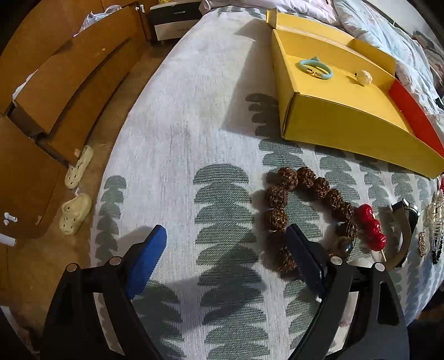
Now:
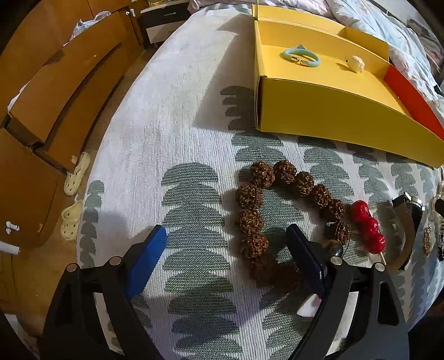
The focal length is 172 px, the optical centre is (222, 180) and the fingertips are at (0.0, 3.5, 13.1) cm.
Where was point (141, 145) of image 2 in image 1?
[168, 143]
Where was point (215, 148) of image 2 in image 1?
[245, 152]
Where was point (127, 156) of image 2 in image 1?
[152, 152]
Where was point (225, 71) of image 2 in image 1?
[248, 77]
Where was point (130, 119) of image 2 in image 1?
[152, 116]
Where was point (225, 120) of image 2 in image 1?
[252, 125]
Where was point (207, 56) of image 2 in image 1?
[229, 60]
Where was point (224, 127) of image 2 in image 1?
[251, 132]
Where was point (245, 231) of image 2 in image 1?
[273, 228]
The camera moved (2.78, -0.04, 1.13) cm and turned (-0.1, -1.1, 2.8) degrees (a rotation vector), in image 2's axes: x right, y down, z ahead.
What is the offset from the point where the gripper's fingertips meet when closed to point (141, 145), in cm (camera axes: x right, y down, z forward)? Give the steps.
Same point in image 1: (168, 143)
Lens distortion: too large to triangulate
Depth: about 15.6 cm
Right of the camera: about -8.1 cm
Down from the camera: about -3.5 cm
Offset = (right, down, depth) - fingertips = (-8.1, -3.5, 15.6) - (0.0, 3.5, 13.1) = (-8.1, -7.0, 2.5) cm
Would the fingertips close on that exact spot? no
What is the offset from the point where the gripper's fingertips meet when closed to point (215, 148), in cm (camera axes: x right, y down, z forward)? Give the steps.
Same point in image 1: (245, 152)
Lens distortion: small
Corrected for the turn = (245, 152) rotated by (0.1, 1.1, -2.8) degrees = (247, 150)
Shift in x = 247 - 215 = 32 px
Pixels from centre = 247 - 222 = 25 px
Depth = (focal length * move right - pixels from centre * move ahead) / shift = (172 * 2.78 - 25 * 1.13) / 32 = (478.16 - 28.25) / 32 = 449.91 / 32 = 14.1 cm
Right of the camera = (x - centre x) * depth / focal length = (215 - 222) * 14.1 / 172 = -0.6 cm
Down from the camera = (y - centre y) * depth / focal length = (148 - 180) * 14.1 / 172 = -2.6 cm
Offset = (right, down, depth) - fingertips = (-0.6, -2.6, 14.1) - (0.0, 3.5, 13.1) = (-0.6, -6.1, 1.0) cm
Would the fingertips close on that exact spot? no
